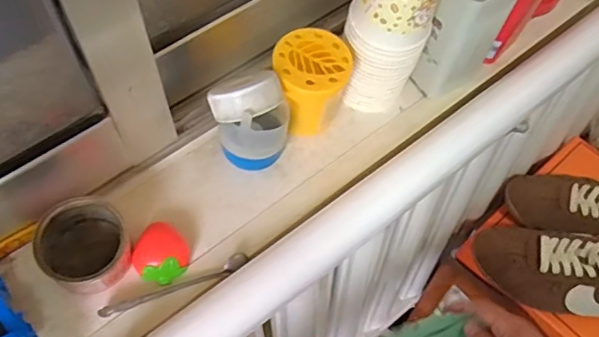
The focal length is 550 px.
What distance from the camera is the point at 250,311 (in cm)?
43.5

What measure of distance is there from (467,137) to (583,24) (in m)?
0.22

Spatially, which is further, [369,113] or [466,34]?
[369,113]

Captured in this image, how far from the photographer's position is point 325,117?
1.624 feet

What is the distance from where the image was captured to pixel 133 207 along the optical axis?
45.3 centimetres

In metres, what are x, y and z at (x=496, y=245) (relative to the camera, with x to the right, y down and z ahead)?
(0.251, 0.098, 0.701)

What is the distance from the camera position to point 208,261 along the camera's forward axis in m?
0.44

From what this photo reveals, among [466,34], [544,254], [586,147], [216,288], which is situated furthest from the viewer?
[586,147]

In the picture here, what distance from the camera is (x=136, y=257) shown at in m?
0.43

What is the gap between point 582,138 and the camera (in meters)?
0.88

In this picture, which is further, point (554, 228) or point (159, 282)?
point (554, 228)

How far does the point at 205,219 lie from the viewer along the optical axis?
46.2cm

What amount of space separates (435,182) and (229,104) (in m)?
0.22

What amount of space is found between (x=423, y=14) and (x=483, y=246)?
0.38 meters

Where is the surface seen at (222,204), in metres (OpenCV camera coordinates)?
(-0.066, 0.031, 0.467)

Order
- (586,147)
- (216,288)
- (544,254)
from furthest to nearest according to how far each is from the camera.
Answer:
(586,147) > (544,254) > (216,288)

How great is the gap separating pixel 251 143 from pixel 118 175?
0.12 metres

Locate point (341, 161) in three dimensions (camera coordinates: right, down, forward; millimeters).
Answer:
(39, -6, 508)

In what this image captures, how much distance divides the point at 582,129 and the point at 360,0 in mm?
585

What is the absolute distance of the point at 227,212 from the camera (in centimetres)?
46.6

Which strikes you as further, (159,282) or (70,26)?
(159,282)

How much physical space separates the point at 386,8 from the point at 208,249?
238mm

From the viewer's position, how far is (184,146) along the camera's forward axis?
0.49 metres
